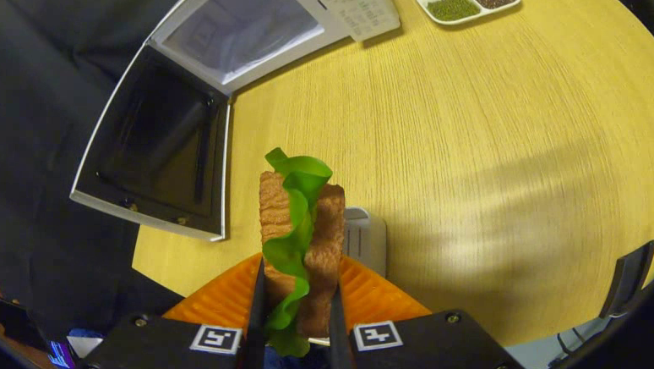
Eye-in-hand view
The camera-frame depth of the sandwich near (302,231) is 0.116 meters.
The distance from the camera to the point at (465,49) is 0.271 meters.
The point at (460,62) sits 0.272 meters from the camera.
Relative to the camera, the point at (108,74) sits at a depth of 0.741 meters.
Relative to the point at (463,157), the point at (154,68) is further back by 0.089 meters.
